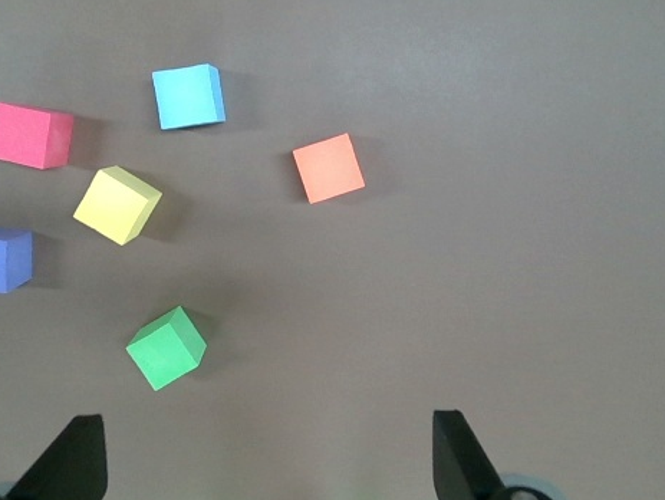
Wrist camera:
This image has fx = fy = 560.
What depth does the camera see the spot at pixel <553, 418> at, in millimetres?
732 mm.

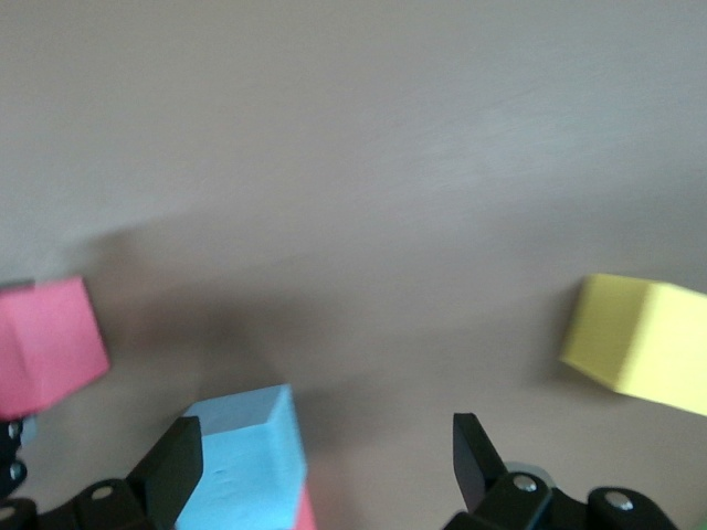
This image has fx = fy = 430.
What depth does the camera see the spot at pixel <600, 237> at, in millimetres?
274 mm.

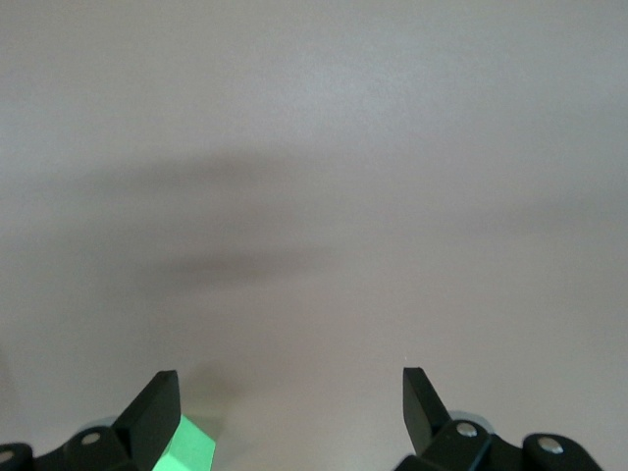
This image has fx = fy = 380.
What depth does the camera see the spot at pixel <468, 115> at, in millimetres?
393 mm.

